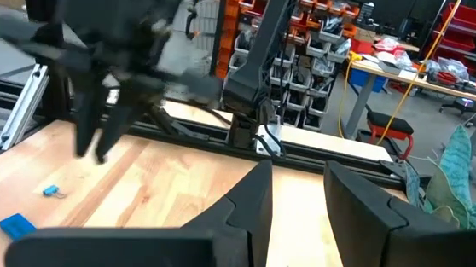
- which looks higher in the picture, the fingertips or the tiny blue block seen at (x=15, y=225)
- The fingertips are higher in the picture.
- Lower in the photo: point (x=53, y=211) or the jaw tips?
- Point (x=53, y=211) is lower in the photo.
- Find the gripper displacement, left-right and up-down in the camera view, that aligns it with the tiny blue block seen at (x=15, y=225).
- About 31.0 centimeters left and 16.9 centimeters down.
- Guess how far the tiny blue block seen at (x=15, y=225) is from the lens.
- Looks like 32.0 centimeters.
